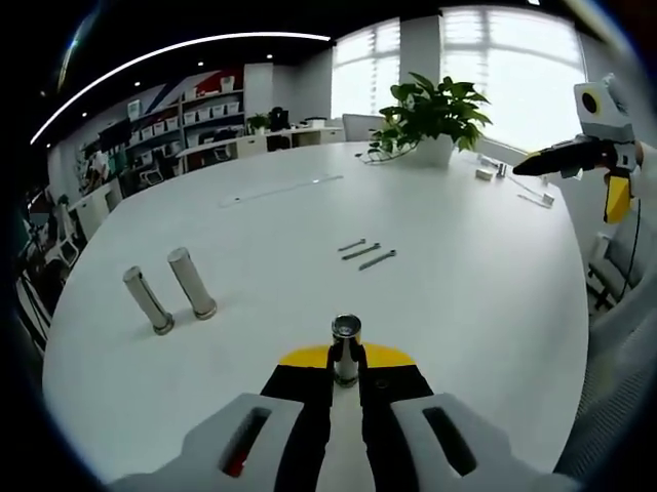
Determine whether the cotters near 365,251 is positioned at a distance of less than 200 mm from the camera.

no

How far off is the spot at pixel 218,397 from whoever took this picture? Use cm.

That's 10.6 cm.

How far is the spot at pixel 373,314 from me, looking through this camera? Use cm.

Depth: 17.8 cm.

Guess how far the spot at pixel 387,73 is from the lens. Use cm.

It's about 243.7 cm away.

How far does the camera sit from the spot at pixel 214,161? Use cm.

Estimated at 377.1 cm.

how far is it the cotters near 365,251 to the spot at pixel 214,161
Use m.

approx 4.849 m

